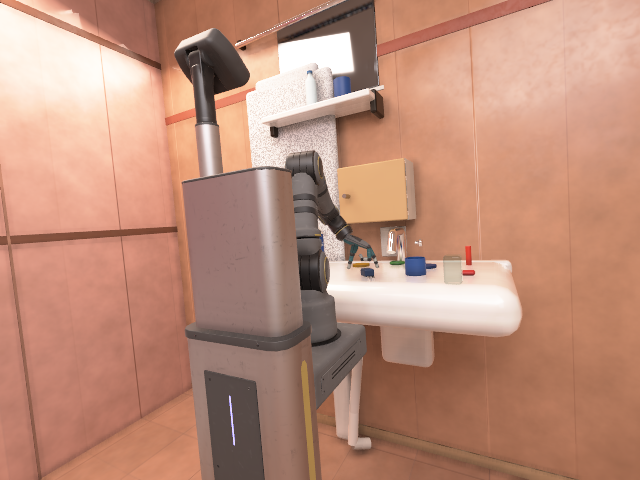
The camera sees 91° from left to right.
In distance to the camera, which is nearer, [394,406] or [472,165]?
[472,165]

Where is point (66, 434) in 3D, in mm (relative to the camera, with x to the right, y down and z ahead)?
(-1283, 984, 1607)

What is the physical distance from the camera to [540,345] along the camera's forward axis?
1.252m

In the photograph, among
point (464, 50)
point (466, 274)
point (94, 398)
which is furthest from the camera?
point (94, 398)

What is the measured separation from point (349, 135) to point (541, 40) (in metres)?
0.804

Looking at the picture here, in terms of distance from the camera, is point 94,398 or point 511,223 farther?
point 94,398

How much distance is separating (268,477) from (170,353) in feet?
6.235

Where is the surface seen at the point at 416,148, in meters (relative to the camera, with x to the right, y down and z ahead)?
(0.428, -0.406, 1.409)

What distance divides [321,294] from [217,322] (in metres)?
0.254

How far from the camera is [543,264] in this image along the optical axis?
122.4 cm

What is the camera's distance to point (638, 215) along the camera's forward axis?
3.558ft

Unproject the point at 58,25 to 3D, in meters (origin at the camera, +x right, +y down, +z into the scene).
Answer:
(-1.348, -1.106, 1.637)

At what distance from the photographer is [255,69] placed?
1782 mm

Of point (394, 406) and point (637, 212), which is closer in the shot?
point (637, 212)

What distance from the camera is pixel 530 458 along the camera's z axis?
4.273ft

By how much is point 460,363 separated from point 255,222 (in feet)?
4.220

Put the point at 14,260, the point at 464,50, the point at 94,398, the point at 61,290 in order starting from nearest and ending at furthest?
the point at 464,50, the point at 14,260, the point at 61,290, the point at 94,398

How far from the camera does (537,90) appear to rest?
1187 millimetres

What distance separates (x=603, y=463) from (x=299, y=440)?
138.8 centimetres

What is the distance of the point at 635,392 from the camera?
1.128 m

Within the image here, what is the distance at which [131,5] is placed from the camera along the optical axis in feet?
6.524

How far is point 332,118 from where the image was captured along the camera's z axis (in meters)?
1.506

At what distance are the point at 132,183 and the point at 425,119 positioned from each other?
67.63 inches
